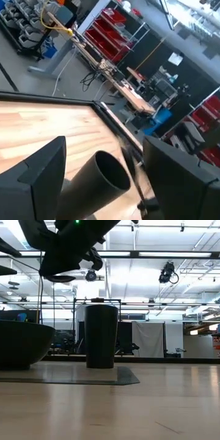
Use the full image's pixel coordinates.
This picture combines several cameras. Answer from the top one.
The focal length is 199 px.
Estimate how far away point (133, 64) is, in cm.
485.1
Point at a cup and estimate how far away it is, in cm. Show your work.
Position in the image: (98, 180)
Edges: (74, 177), (104, 206)
Size in pixels = √((104 − 74)² + (206 − 177)²) = 42 px
True size ≈ 6.5 cm
Depth = focal length × true size ÷ size in pixels = 199 × 6.5 ÷ 42 = 30.8 cm
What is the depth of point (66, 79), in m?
3.61
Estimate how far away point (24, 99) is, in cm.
53.5
